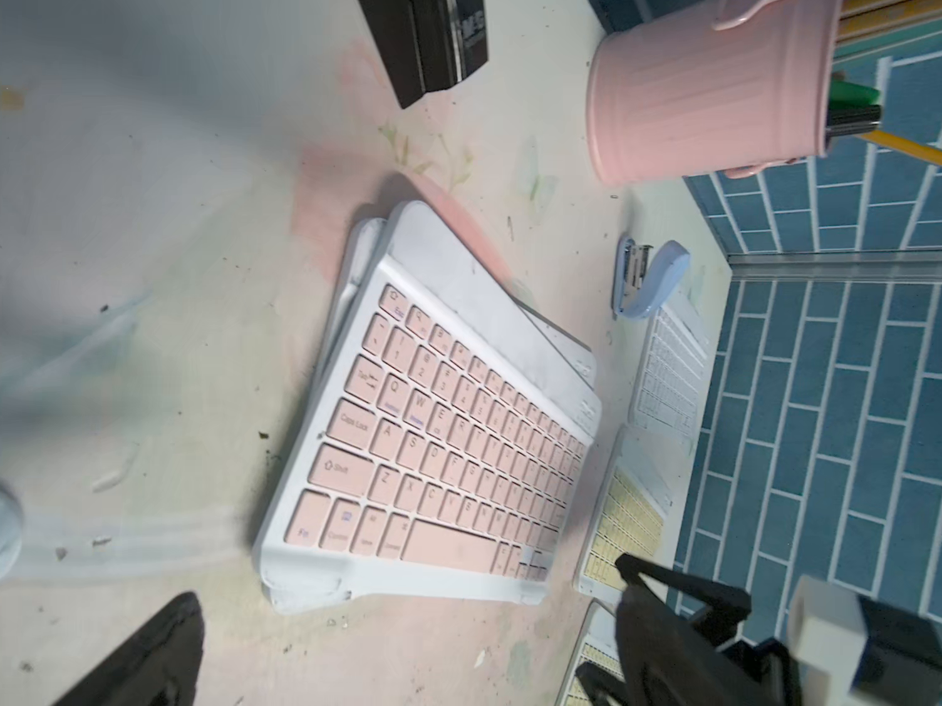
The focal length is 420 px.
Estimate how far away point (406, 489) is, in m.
0.194
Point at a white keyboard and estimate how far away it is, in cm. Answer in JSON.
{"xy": [675, 373], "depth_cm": 49.1}
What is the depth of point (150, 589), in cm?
13.1
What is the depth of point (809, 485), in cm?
61.5
